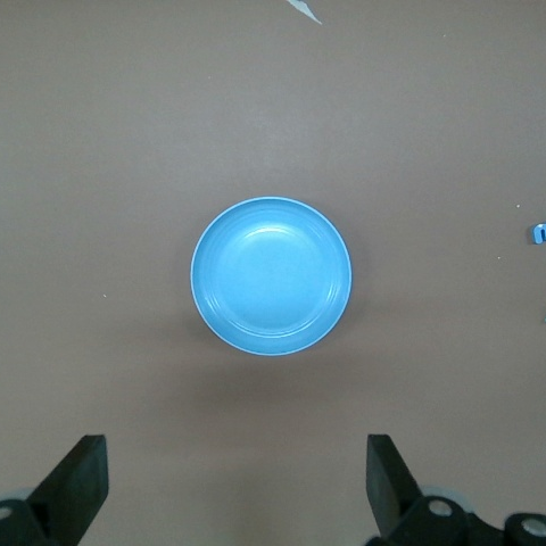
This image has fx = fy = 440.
fingertips → the blue plate located at (x=271, y=264): 39.8 cm
